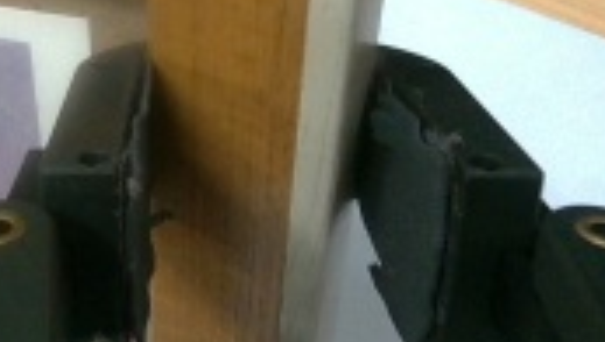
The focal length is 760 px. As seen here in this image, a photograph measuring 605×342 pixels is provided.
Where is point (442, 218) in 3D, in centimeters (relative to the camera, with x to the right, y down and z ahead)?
(1.3, 0.4, 7.9)

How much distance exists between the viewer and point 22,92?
103 mm

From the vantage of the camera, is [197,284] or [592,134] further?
[592,134]

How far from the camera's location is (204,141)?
0.089m

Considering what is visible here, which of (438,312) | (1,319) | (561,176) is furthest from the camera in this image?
(561,176)

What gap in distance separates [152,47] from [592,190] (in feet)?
0.680

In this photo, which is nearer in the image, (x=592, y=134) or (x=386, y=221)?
(x=386, y=221)

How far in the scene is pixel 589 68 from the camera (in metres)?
0.289

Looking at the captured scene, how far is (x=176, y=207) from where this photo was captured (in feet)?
0.311

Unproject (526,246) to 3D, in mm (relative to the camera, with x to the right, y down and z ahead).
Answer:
(21, 7, 79)

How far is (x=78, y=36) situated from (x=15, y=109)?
20mm

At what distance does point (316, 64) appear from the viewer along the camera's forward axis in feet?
0.265

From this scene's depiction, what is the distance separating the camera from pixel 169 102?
0.291 feet

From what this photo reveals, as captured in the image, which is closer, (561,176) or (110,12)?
(110,12)

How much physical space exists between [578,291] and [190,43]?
0.045 meters

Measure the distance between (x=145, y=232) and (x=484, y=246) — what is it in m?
0.034

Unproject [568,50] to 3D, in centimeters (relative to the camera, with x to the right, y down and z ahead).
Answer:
(9.6, -4.5, 29.4)

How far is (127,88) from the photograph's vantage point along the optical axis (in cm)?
8.1

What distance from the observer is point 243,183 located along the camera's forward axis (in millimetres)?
90

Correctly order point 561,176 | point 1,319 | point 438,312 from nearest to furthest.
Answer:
1. point 1,319
2. point 438,312
3. point 561,176

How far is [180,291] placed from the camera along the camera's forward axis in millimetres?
101

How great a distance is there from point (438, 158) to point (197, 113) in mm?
27

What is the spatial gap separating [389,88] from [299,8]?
1.9 centimetres
